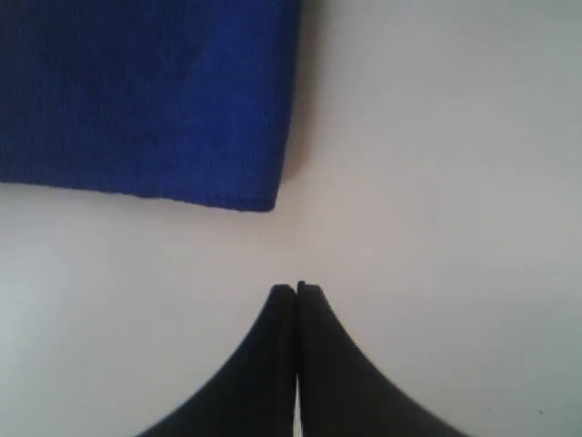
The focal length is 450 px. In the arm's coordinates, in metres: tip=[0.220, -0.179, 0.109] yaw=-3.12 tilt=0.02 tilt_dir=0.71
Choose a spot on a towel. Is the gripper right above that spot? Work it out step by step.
Towel: pixel (138, 97)
Spot straight below the gripper: (296, 195)
Offset right in the picture ≈ -0.065 m
Offset up in the picture ≈ 0.044 m
Picture right, in the arm's axes = (cos(yaw), sin(yaw)) = (cos(-3.12), sin(-3.12)) = (-1.000, -0.022)
Picture up, in the arm's axes = (-sin(yaw), cos(yaw)) = (0.022, -1.000)
Move = offset right · picture right + offset up · picture up = -0.065 · (-1.000, -0.022) + 0.044 · (0.022, -1.000) = (0.066, -0.043) m
Goal = tip + move = (0.220, -0.179) + (0.066, -0.043) = (0.286, -0.222) m
Distance to move = √(0.066² + (-0.043)²) = 0.079 m
Lined up (within 0.02 m)? 0.079 ≥ 0.02, so no
